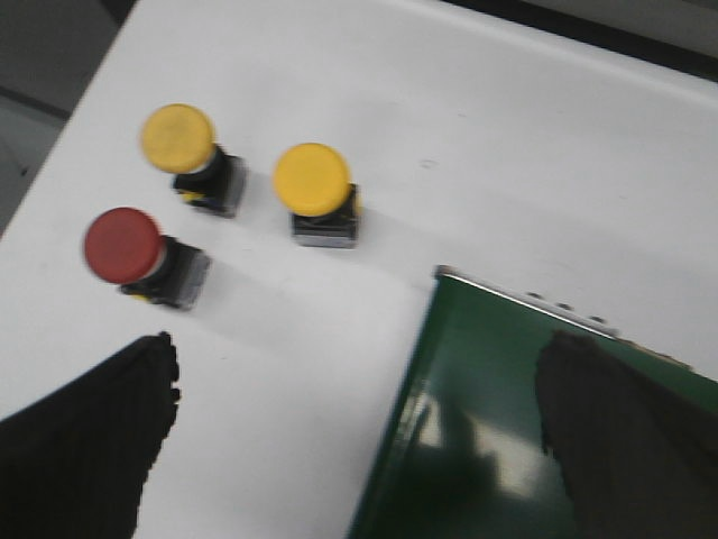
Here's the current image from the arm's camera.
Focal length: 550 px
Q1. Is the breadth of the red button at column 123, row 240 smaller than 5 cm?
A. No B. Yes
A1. B.

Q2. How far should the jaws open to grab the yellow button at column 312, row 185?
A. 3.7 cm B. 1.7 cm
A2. A.

